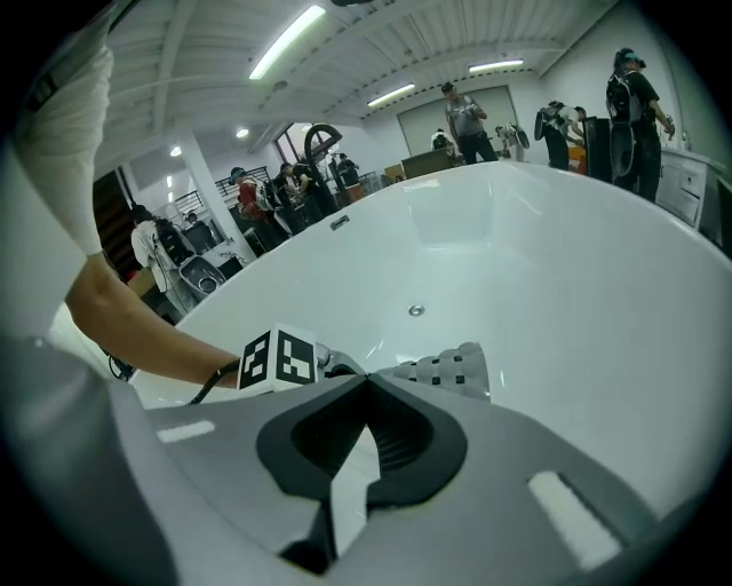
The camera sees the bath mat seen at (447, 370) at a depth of 19 cm.
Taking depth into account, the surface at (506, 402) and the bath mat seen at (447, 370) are 32 cm apart.
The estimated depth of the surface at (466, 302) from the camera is 63 cm.
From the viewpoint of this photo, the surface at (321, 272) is 53 cm away.
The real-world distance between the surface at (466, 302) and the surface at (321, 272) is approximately 55 cm.
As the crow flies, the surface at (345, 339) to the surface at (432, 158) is 179 cm.
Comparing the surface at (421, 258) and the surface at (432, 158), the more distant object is the surface at (432, 158).
